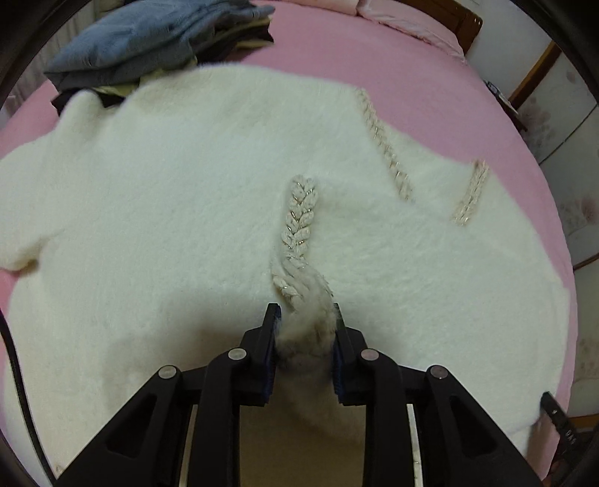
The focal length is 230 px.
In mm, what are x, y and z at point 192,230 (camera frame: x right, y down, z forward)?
(-53, -12, 108)

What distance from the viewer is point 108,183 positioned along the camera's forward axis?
10.4 centimetres

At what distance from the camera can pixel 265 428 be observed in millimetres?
88

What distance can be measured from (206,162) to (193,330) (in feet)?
0.317

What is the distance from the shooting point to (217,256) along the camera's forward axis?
106 mm

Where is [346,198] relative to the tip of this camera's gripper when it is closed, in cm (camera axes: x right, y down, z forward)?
(2.9, -6.8, 0.1)

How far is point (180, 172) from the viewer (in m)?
0.119

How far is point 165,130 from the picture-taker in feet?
0.425

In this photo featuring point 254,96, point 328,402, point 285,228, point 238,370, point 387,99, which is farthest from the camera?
point 387,99

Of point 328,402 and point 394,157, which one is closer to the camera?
point 328,402

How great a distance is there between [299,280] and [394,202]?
0.081 m

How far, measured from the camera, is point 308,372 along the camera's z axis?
0.315ft

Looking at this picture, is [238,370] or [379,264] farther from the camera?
[379,264]

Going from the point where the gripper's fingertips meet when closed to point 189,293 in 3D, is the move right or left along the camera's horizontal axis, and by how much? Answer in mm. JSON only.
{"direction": "left", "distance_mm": 50}

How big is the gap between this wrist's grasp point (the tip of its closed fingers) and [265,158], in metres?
0.096

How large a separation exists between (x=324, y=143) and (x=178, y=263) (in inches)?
4.80

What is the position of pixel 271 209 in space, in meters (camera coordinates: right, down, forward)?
(-0.014, -0.024, 0.122)

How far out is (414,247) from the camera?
129 mm

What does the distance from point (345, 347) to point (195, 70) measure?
0.245 meters

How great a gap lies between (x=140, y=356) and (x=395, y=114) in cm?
30.3

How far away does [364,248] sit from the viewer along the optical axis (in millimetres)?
125

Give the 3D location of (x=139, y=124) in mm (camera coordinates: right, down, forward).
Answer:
(-125, -102, 128)

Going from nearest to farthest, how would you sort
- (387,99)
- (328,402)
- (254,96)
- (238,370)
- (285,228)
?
(238,370) < (328,402) < (285,228) < (254,96) < (387,99)

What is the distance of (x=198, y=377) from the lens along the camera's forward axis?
0.210ft

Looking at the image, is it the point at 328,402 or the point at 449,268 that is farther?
the point at 449,268

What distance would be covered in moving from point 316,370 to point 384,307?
1.92 inches

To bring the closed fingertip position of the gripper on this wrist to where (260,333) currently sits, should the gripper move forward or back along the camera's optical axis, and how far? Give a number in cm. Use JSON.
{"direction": "back", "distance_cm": 4.5}
